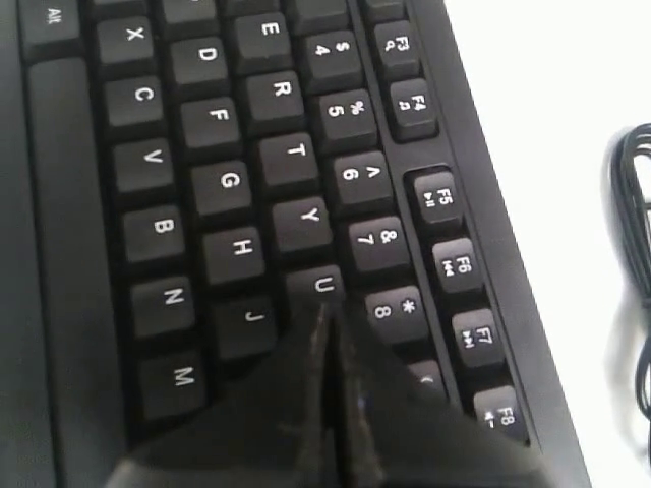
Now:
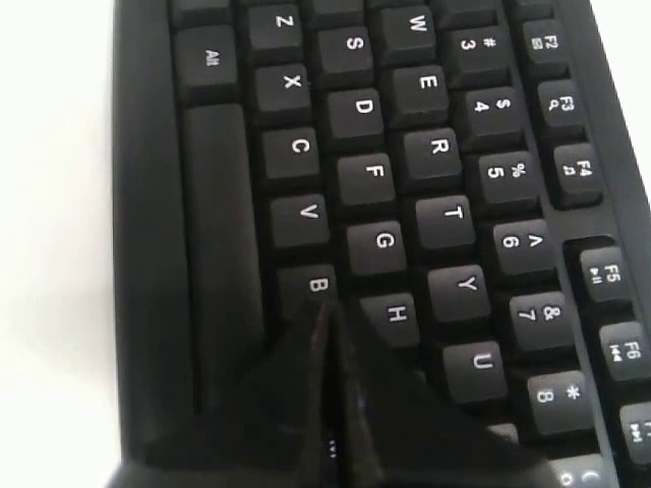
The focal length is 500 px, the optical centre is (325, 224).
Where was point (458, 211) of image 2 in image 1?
[301, 149]
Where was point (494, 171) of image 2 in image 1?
[335, 109]
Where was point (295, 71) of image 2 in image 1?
[138, 24]
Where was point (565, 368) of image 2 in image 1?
[401, 286]
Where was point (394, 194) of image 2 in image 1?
[238, 136]
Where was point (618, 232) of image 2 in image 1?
[454, 160]
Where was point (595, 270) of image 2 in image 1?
[429, 195]
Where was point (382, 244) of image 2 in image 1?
[228, 184]
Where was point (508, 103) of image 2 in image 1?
[347, 45]
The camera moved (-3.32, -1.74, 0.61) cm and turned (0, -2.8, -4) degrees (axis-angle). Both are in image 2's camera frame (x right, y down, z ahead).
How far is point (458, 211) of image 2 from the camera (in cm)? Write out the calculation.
Match in image 1: (301, 149)
Lens distortion: small
Corrected for the turn = (301, 149) rotated by (0, 2.8, 4) degrees = (331, 148)
Disparity in x = 331 - 458 = -127 px
Pixels from centre = 331 - 325 = 6 px
Depth = (focal length · move right - pixels from centre · move ahead) / disparity = (500 · (-3.32) - 6 · 0.61) / (-127) = (-1660 - 3.66) / (-127) = -1663.66 / (-127) = 13.1 cm
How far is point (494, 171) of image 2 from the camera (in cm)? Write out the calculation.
Match in image 1: (335, 109)
Lens distortion: small
Corrected for the turn = (335, 109) rotated by (0, 2.8, 4) degrees = (367, 111)
Disparity in x = 367 - 494 = -127 px
Pixels from centre = 367 - 325 = 42 px
Depth = (focal length · move right - pixels from centre · move ahead) / disparity = (500 · (-3.32) - 42 · 0.61) / (-127) = (-1660 - 25.62) / (-127) = -1685.62 / (-127) = 13.3 cm
